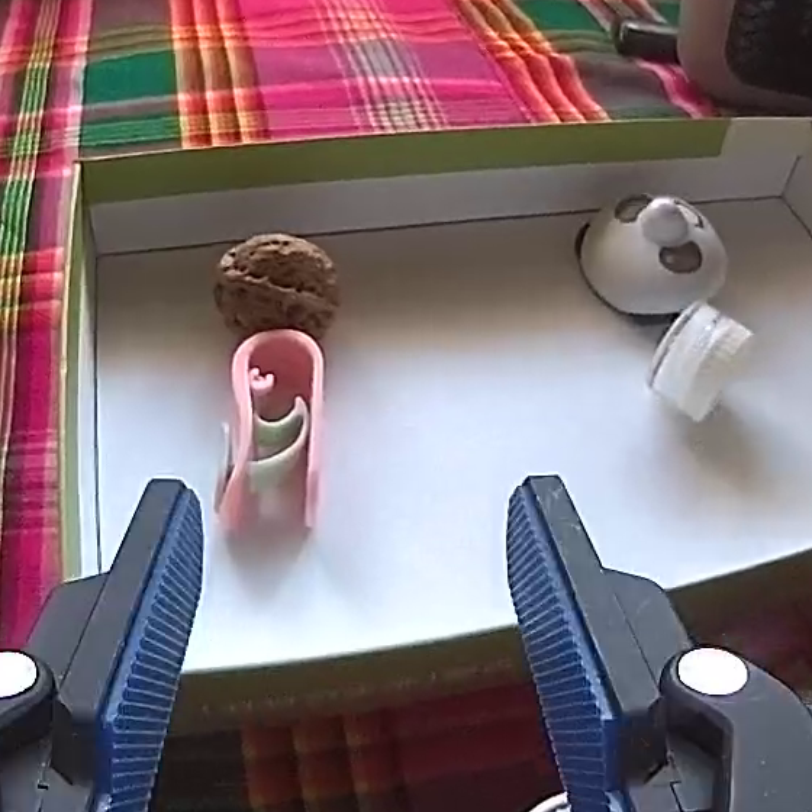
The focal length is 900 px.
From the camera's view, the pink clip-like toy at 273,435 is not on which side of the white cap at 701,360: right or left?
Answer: Right.
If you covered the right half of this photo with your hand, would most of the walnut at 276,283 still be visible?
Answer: Yes.
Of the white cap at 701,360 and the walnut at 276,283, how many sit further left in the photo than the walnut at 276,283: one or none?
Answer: None.
